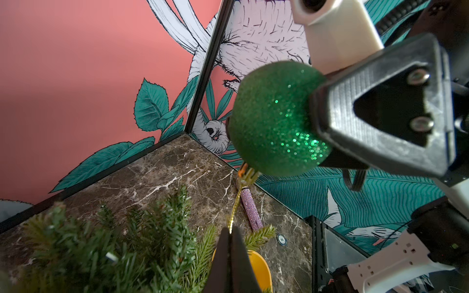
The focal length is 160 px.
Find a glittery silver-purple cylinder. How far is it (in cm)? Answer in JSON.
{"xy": [248, 202], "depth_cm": 62.0}
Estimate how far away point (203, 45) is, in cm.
64.1
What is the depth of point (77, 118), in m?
0.392
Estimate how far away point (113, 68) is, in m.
0.409
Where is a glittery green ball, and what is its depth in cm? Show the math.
Pixel: (277, 143)
Edges: (273, 63), (283, 175)
Size in pixels = √((283 − 273)² + (175 − 63)²) = 112 px
Physical size ≈ 4.8 cm
Distance = focal length × physical size ÷ size in pixels = 160 × 4.8 ÷ 112 = 6.9 cm
